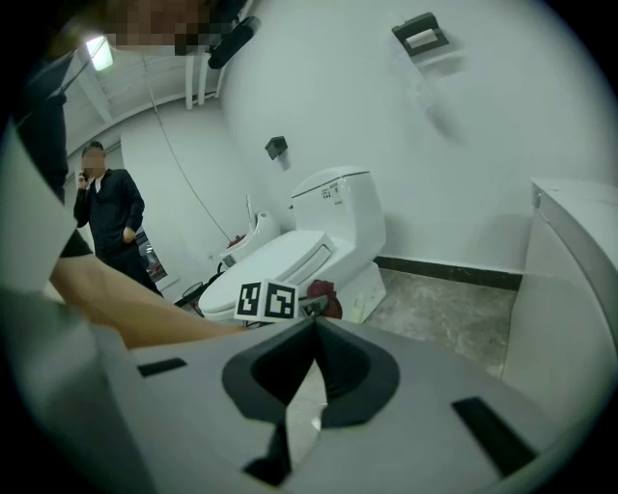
true distance the cloth @ (321, 290) to the toilet @ (310, 242): 16.0 cm
the cloth @ (321, 290) camera depth: 33.0 cm
estimated 3D distance, the surface at (191, 254) to the surface at (394, 188): 222.7 cm
